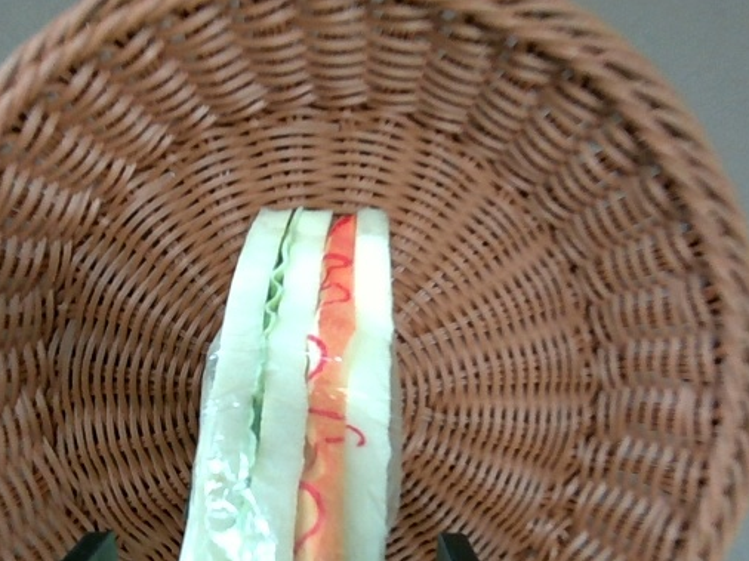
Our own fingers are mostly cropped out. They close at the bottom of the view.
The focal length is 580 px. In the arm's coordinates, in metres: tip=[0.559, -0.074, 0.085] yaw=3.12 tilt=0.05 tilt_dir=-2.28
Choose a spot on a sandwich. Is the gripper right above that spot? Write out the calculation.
Sandwich: at (298, 472)
Going straight down, the gripper lands at: (281, 545)
Offset right in the image ≈ 0.005 m
Offset up in the image ≈ 0.028 m
Image right, in the arm's axes = (cos(yaw), sin(yaw)) = (cos(3.12), sin(3.12)) = (-1.000, 0.022)
Image up, in the arm's axes = (-sin(yaw), cos(yaw)) = (-0.022, -1.000)
Move = offset right × image right + offset up × image up = 0.005 × (-1.000, 0.022) + 0.028 × (-0.022, -1.000) = (-0.006, -0.028) m
Goal = tip + move = (0.559, -0.074) + (-0.006, -0.028) = (0.553, -0.102) m
Distance to move = √((-0.006)² + (-0.028)²) = 0.029 m
Lined up (within 0.02 m)? 0.029 ≥ 0.02, so no
